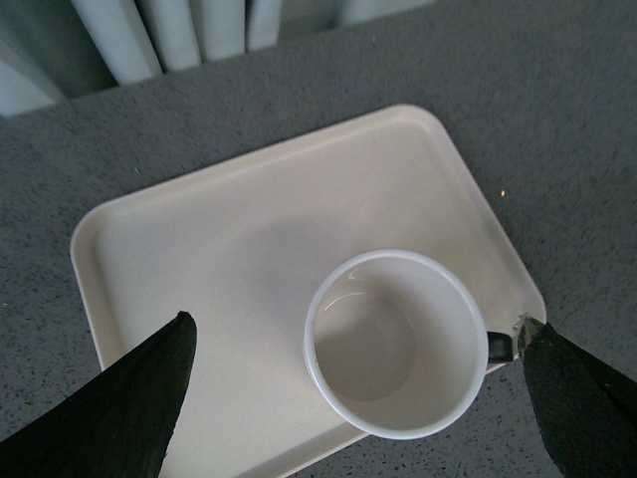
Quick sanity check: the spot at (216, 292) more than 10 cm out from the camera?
yes
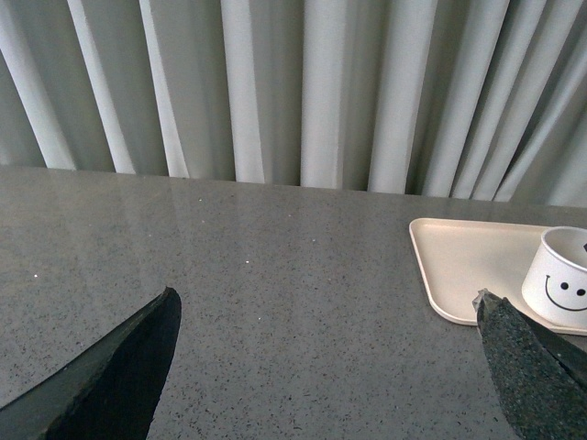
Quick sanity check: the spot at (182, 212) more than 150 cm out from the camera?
no
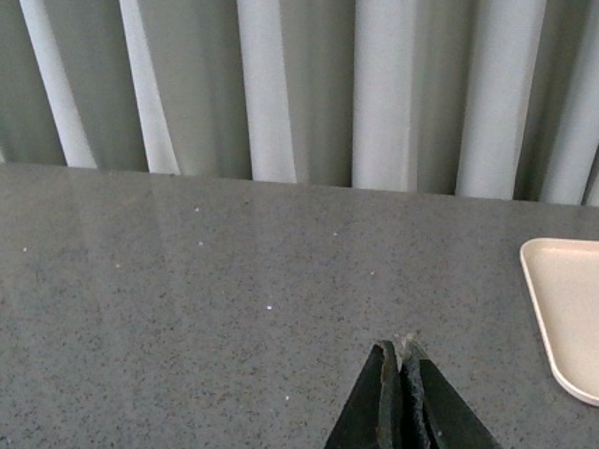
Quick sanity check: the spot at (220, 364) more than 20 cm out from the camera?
yes
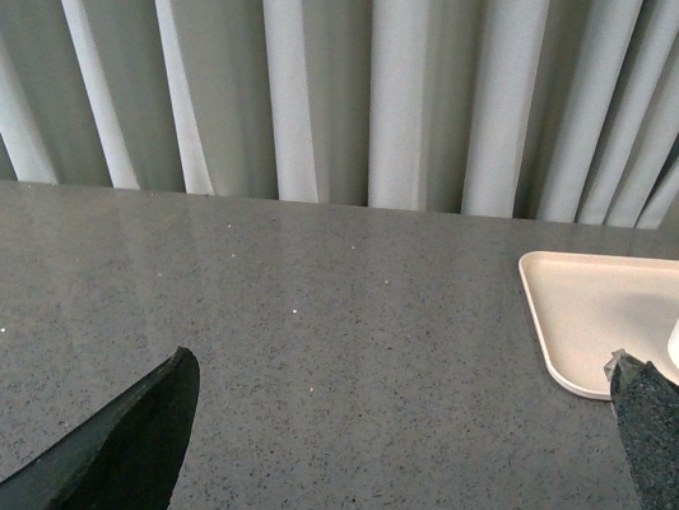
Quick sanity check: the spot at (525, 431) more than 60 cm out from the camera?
no
